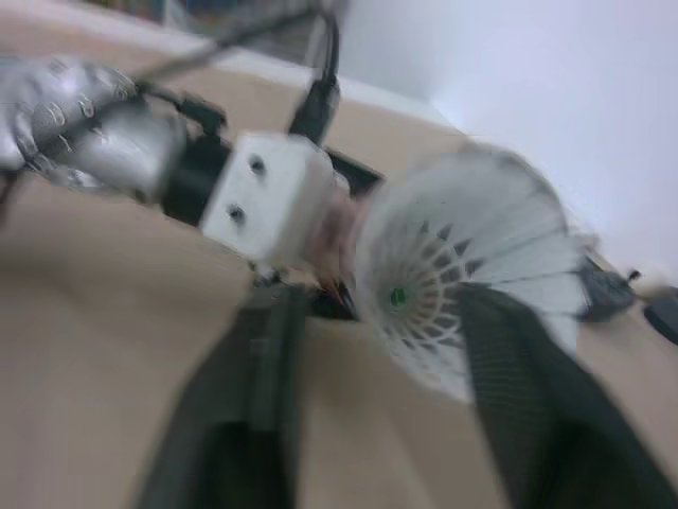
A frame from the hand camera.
From the lens, pixel (104,169) is about 7.3 inches away.
The image puts pixel (518,203) at a depth of 5.2 inches.
The estimated depth of pixel (272,234) from the camera is 6.1 inches.
In this image, the depth of pixel (156,207) is roughly 8.0 inches.
Of the two, pixel (338,185) and pixel (436,352), the farther is pixel (338,185).
From the viewpoint of this photo, pixel (37,466) is 6.3 inches away.
The segment joining pixel (104,169) and pixel (272,234) has a length of 3.6 inches.
